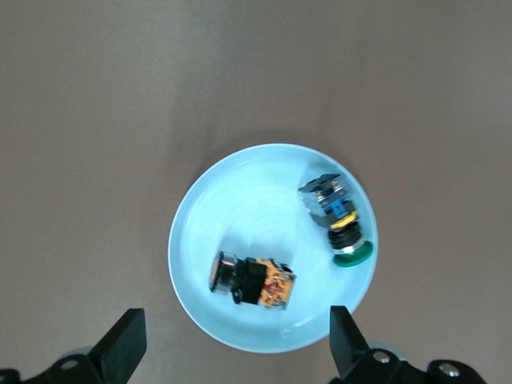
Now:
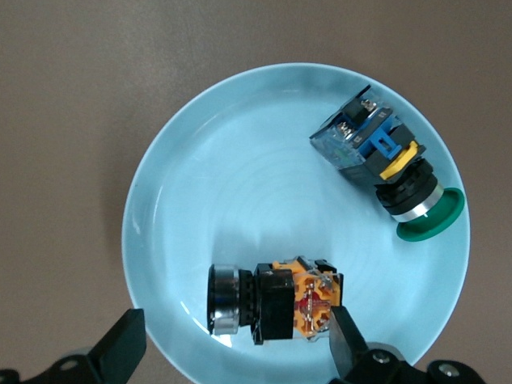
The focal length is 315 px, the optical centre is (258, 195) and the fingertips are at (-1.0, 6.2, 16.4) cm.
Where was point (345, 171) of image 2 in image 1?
[313, 216]
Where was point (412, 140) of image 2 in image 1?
[354, 210]
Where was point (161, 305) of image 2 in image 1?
[181, 268]
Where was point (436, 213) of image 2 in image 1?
[357, 253]
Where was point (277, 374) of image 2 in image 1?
[236, 325]
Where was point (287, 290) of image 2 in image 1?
[261, 277]
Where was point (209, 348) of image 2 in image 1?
[203, 299]
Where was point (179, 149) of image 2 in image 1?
[217, 175]
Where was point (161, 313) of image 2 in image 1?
[180, 273]
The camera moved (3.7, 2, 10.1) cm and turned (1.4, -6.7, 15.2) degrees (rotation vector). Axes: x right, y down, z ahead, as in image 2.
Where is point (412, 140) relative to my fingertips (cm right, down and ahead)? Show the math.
In image 1: (354, 210)
Lens distortion: small
With the camera's turn undone = (354, 210) rotated by (-1.4, 6.7, -15.2) degrees = (397, 187)
Disparity in y = 187 - 140 = 47 px
Pixels from centre = 187 - 195 = -8 px
Depth = (focal length * move down - pixels from centre * move ahead) / disparity = (315 * 2 - (-8) * 10.1) / 47 = (630 - (-80.8)) / 47 = 710.8 / 47 = 15.1 cm
Right of the camera = (x - centre x) * depth / focal length = (412 - 258) * 15.1 / 315 = 7.4 cm
Down from the camera = (y - centre y) * depth / focal length = (140 - 195) * 15.1 / 315 = -2.6 cm
From the fingertips = (right, down, depth) - fingertips = (7.4, -2.6, 15.1) - (-1.0, 6.2, 16.4) = (8.4, -8.8, -1.3) cm
Between the fingers? no
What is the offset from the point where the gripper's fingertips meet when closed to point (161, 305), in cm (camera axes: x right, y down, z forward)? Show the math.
In image 1: (181, 268)
Lens distortion: small
With the camera's turn undone = (181, 268) rotated by (-1.4, 6.7, -15.2) degrees = (241, 287)
Disparity in x = 241 - 161 = 80 px
Pixels from centre = 241 - 258 = -17 px
Depth = (focal length * move right - pixels from centre * move ahead) / disparity = (315 * 3.7 - (-17) * 10.1) / 80 = (1165.5 - (-171.7)) / 80 = 1337.2 / 80 = 16.7 cm
Right of the camera = (x - centre x) * depth / focal length = (161 - 258) * 16.7 / 315 = -5.1 cm
Down from the camera = (y - centre y) * depth / focal length = (305 - 195) * 16.7 / 315 = 5.8 cm
From the fingertips = (right, down, depth) - fingertips = (-5.1, 5.8, 16.7) - (-1.0, 6.2, 16.4) = (-4.1, -0.4, 0.3) cm
Between the fingers? maybe
